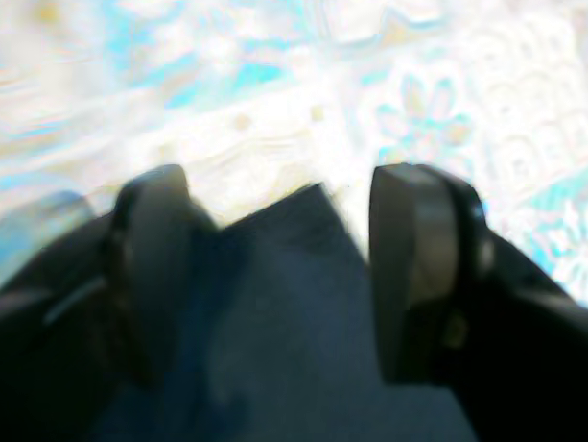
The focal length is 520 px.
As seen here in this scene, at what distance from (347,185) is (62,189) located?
110mm

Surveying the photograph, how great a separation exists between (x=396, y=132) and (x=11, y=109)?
0.153m

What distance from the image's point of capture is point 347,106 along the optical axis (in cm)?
22.5

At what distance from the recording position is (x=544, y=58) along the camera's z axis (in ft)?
0.953

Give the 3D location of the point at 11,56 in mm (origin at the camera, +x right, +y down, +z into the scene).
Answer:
(-90, -52, 166)

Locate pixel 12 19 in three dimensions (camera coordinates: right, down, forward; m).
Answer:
(-0.090, -0.064, 0.168)

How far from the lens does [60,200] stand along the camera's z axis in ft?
0.551

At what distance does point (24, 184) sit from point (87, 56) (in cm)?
4.8

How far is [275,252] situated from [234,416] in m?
0.062

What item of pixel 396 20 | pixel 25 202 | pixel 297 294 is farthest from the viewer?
pixel 396 20

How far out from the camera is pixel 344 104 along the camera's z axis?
8.81 inches

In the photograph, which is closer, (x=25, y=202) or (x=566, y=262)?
(x=25, y=202)

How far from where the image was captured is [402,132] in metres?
0.237

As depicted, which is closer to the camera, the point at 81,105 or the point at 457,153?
the point at 81,105

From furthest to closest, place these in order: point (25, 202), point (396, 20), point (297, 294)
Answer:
1. point (396, 20)
2. point (297, 294)
3. point (25, 202)

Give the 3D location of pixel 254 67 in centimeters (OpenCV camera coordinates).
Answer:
(-1.5, -6.0, 20.6)

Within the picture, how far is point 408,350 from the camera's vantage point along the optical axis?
90mm

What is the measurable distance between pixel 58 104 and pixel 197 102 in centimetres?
4.7

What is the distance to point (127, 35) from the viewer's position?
0.184 m

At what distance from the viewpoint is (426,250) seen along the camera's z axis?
8.4 cm

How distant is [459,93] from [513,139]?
42 millimetres

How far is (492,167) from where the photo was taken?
0.860ft
